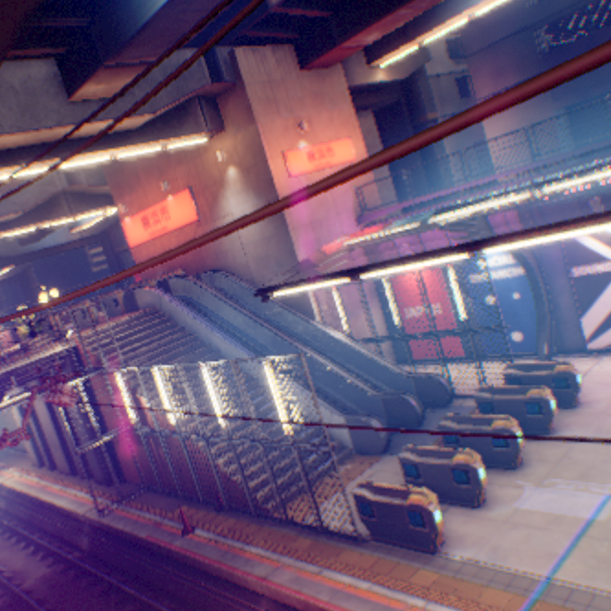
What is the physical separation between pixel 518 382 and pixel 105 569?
48.0 ft

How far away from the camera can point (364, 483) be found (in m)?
14.3

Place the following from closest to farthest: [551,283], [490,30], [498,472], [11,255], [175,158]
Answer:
1. [498,472]
2. [551,283]
3. [175,158]
4. [490,30]
5. [11,255]

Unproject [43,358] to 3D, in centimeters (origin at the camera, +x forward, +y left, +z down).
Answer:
(2127, 1024, 207)

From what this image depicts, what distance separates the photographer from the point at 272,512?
55.5ft

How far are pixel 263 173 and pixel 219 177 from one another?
273 centimetres

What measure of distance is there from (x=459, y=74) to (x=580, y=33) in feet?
34.7

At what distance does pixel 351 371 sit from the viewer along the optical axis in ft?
78.9

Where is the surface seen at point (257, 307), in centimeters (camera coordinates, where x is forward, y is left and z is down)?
(2645, 234, 12)

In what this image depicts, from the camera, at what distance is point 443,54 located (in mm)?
48306

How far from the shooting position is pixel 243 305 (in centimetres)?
2697

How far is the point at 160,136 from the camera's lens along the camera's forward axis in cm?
2269

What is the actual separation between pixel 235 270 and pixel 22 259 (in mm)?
34630

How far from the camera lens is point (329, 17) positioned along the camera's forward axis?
2466 centimetres

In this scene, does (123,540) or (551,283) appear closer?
(123,540)

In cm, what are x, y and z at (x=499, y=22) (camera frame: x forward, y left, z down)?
(4186, -1196, -1816)

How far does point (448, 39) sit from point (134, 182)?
30428mm

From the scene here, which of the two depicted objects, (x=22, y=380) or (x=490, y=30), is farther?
(x=490, y=30)

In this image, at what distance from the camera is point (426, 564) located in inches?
513

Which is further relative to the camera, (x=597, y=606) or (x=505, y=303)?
(x=505, y=303)

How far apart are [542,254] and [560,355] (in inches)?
150

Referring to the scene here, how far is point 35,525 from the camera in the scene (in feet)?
79.3

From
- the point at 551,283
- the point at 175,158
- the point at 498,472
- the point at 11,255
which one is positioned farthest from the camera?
the point at 11,255
